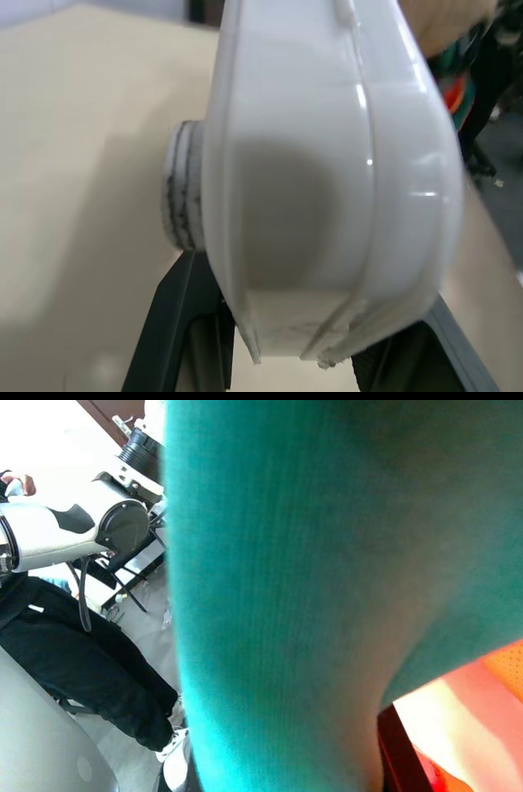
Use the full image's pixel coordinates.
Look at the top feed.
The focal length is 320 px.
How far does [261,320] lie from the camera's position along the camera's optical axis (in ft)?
0.202

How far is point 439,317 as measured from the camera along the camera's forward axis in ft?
0.203

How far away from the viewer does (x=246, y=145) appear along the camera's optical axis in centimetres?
5.6

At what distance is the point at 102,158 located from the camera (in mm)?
302

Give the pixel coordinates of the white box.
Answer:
(326, 178)

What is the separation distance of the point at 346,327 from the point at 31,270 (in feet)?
0.729

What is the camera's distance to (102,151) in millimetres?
309

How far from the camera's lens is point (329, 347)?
6.8 centimetres

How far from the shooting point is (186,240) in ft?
0.202

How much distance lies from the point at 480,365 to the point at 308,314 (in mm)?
32

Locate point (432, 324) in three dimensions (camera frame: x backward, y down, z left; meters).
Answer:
(-0.061, 0.024, -0.033)

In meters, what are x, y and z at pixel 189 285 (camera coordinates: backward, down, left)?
(-0.065, 0.018, 0.014)

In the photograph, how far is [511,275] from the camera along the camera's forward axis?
275 mm

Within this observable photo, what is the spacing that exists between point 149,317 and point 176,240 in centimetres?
1.5
